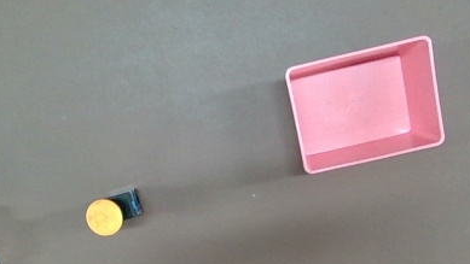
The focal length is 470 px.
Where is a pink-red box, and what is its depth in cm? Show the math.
Location: (365, 106)
Opposite edges: (295, 121), (438, 89)
Apparent size = √((438 - 295)² + (121 - 89)²) = 147 px
Physical size ≈ 15.1 cm
Depth = focal length · physical size / apparent size = 470 · 15.1 / 147 = 48.3 cm
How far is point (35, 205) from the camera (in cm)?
56.2
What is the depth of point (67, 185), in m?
0.56
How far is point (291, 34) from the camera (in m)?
0.52
